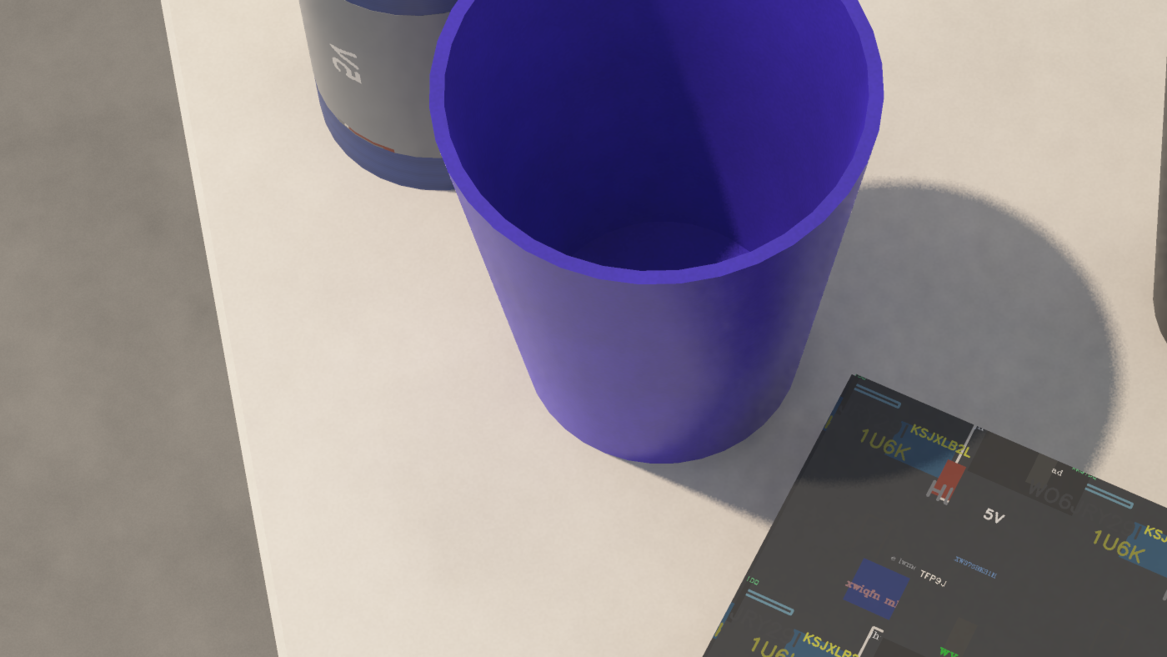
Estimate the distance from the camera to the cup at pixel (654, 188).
732 mm.

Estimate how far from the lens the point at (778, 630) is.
660 mm.

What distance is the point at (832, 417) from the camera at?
684 mm.

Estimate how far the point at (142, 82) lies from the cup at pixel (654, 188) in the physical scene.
792 mm.

